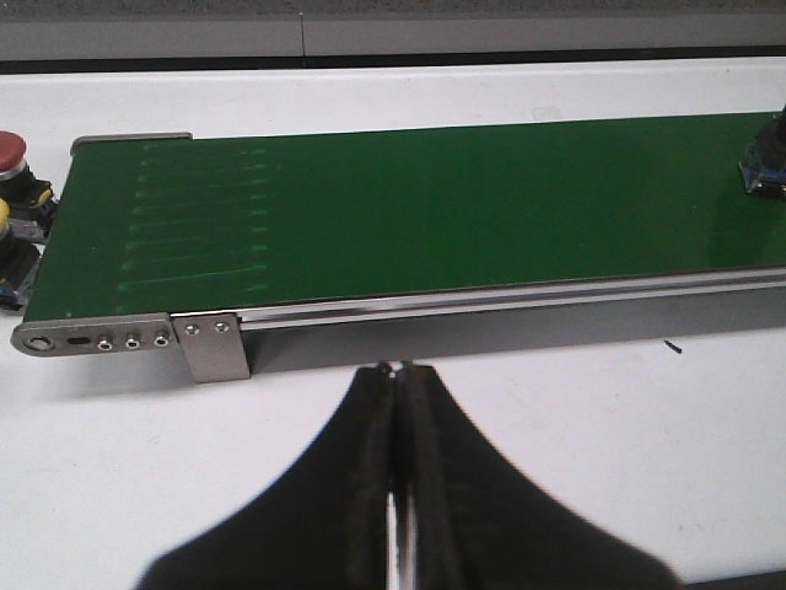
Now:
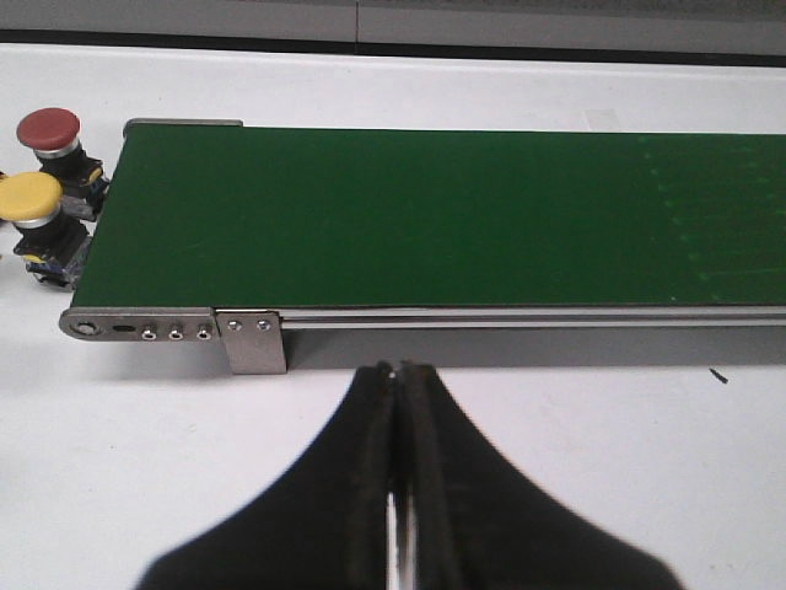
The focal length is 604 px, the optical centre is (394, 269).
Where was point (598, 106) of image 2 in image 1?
[542, 103]
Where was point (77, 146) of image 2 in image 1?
[25, 168]
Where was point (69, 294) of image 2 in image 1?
[22, 315]
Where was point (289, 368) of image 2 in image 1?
[253, 372]
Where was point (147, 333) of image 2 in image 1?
[103, 344]
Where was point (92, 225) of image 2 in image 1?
[43, 246]
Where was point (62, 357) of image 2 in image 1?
[18, 379]
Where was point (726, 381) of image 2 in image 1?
[680, 351]
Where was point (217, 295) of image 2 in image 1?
[174, 302]
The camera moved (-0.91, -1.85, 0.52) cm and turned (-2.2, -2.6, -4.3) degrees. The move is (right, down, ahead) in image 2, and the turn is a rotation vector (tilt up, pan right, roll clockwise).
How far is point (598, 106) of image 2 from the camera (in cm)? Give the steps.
In image 1: (542, 103)
Lens distortion: small
With the camera's turn undone = (542, 103) rotated by (2.2, 2.6, 4.3) degrees = (586, 88)
Shift in y = 88 - 106 = -18 px
Pixels from centre = 88 - 269 = -181 px
Depth = (focal length * move down - pixels from centre * move ahead) / shift = (604 * (-1.85) - (-181) * 0.52) / (-18) = (-1117.4 - (-94.12)) / (-18) = -1023.28 / (-18) = 56.8 cm
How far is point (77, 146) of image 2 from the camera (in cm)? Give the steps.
In image 1: (25, 168)
Lens distortion: small
With the camera's turn undone = (25, 168) rotated by (2.2, 2.6, 4.3) degrees = (68, 121)
Shift in y = 121 - 146 = -25 px
Pixels from centre = 121 - 269 = -148 px
Depth = (focal length * move down - pixels from centre * move ahead) / shift = (604 * (-1.85) - (-148) * 0.52) / (-25) = (-1117.4 - (-76.96)) / (-25) = -1040.44 / (-25) = 41.6 cm
